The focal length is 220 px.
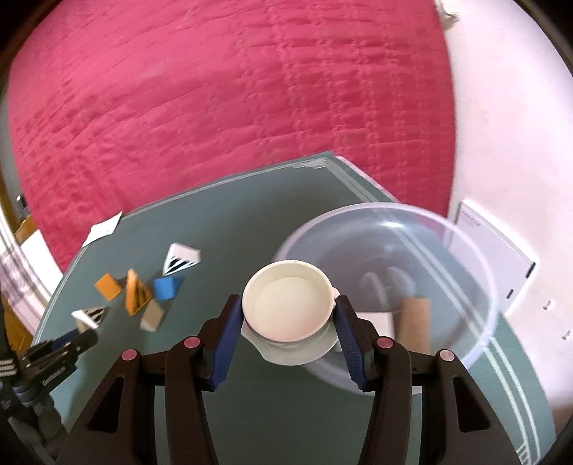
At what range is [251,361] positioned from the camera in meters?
0.173

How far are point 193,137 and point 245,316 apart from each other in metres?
0.533

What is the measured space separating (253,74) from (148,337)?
56.5cm

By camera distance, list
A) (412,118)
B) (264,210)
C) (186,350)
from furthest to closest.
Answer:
(412,118), (264,210), (186,350)

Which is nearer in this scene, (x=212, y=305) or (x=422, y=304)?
(x=422, y=304)

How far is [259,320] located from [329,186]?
1.126ft

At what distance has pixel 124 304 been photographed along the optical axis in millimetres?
251

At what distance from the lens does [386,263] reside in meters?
0.229

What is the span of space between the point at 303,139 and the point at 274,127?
0.083 m

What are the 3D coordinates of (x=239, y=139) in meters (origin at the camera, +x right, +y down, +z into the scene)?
(-0.122, -0.262, 0.512)

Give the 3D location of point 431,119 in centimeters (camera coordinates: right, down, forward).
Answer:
(46.5, -39.7, 51.6)

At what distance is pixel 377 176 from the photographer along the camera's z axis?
60.5 cm

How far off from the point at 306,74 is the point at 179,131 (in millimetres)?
352

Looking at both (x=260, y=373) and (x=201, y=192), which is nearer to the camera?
(x=260, y=373)

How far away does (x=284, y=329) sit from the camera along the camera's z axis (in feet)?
0.351

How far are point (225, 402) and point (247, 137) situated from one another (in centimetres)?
54.7

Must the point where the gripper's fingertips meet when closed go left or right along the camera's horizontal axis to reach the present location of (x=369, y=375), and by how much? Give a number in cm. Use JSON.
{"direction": "right", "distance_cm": 2.8}

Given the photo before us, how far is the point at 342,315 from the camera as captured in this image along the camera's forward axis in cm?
9.8

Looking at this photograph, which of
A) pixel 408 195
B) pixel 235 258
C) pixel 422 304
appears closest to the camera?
pixel 422 304

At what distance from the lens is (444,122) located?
1.718 ft

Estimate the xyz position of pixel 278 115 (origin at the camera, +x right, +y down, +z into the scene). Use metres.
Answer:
(-0.021, -0.320, 0.491)

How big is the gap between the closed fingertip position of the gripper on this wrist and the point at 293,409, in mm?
92

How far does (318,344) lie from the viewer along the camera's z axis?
0.110m

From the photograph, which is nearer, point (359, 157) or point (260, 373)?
point (260, 373)

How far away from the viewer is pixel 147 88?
1.231 ft

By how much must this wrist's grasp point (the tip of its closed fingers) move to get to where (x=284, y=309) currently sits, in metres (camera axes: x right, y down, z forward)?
(-0.002, -0.001, -0.013)

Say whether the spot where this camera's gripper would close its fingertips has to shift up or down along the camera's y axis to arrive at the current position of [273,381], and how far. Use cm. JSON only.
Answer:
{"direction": "down", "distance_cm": 7.7}
